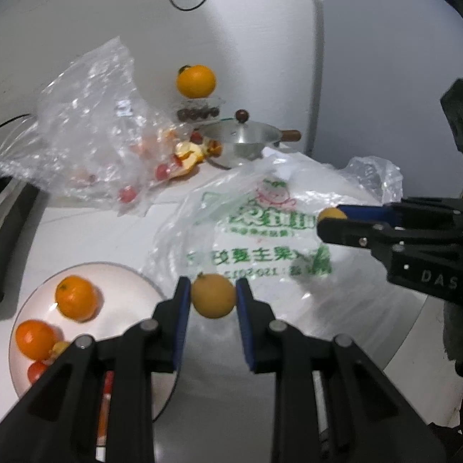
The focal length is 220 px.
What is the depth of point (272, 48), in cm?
53.4
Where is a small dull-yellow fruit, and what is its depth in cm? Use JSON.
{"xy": [213, 296], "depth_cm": 11.0}
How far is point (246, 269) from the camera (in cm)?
23.7
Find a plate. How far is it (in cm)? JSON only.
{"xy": [128, 285], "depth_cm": 19.4}
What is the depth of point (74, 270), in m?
0.195
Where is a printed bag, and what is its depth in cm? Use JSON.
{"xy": [266, 232], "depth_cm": 28.0}
